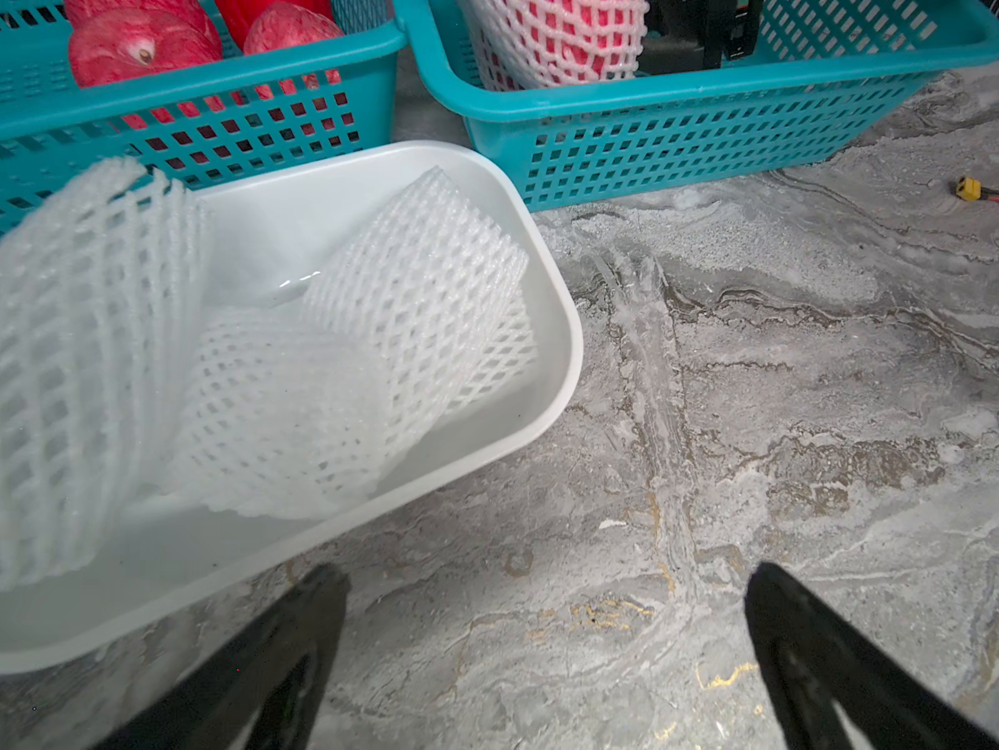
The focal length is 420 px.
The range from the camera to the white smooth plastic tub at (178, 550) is 190 mm.
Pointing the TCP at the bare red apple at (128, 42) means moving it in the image up.
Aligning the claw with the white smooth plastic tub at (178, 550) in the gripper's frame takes 169 mm left and 72 mm down.
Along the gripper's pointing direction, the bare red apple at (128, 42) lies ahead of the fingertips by 211 mm.
